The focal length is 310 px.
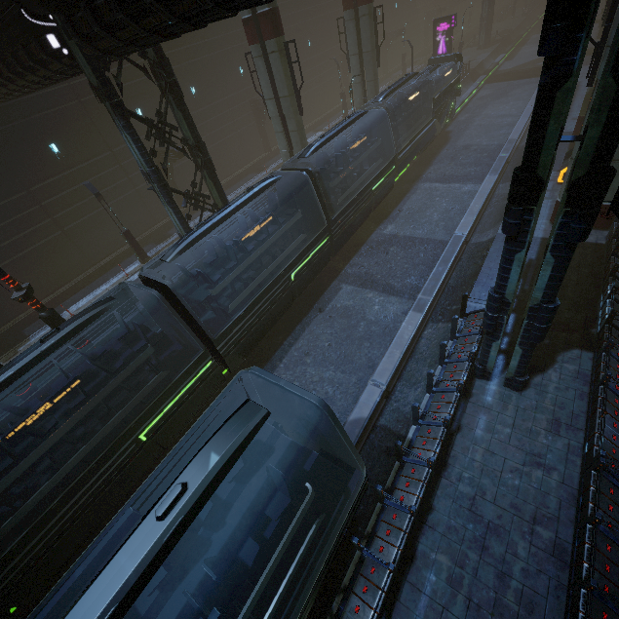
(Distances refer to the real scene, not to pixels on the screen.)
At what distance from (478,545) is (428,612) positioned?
1799mm

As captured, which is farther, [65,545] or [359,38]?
[359,38]

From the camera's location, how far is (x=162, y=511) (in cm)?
426

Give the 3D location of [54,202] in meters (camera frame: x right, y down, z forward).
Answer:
(-16.79, -7.05, 20.54)

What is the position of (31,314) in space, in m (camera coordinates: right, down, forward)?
(-18.06, 0.32, 20.31)

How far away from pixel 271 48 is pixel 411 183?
12531 millimetres

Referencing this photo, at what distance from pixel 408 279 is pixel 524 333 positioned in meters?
8.20

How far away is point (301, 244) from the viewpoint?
15309 millimetres

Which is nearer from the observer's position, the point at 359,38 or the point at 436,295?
the point at 436,295

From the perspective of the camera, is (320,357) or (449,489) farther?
(320,357)

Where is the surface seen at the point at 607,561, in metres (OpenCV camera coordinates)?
(5.98, 5.06, 6.25)

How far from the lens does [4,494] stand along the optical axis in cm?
909

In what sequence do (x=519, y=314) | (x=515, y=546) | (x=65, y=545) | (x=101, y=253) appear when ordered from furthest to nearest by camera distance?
(x=101, y=253), (x=519, y=314), (x=65, y=545), (x=515, y=546)

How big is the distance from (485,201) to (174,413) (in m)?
20.1

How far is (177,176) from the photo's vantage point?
26.8 meters

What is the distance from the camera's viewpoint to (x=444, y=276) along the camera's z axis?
14.4 metres

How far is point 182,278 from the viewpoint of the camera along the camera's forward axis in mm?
12398

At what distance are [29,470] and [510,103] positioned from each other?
42.7 m

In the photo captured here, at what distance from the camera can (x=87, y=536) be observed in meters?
9.48

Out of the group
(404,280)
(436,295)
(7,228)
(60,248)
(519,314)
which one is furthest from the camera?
(60,248)

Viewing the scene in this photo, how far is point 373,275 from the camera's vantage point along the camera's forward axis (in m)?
16.7

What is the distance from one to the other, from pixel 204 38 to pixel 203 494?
111 feet

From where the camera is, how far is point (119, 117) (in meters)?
11.3
